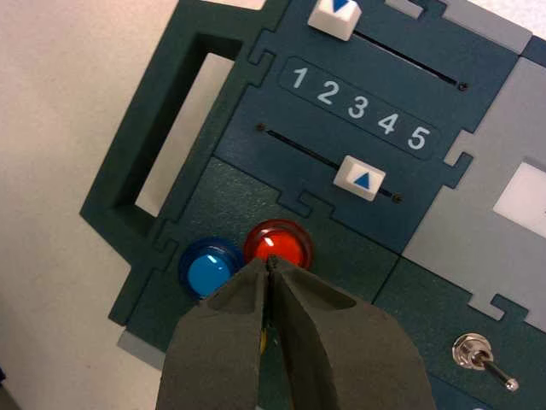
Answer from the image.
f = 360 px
dist the red button at pixel <276, 243> to the spot at pixel <164, 187> (cm)? Round it. Just the number.
12
From the spot at pixel <64, 137>, how far is the spot at pixel <235, 159> (cm)? Round it. Just the number.
17
how far away is the spot at pixel <222, 374> from the camera in this shot
(Unit: cm) Round it. Just the number.
7
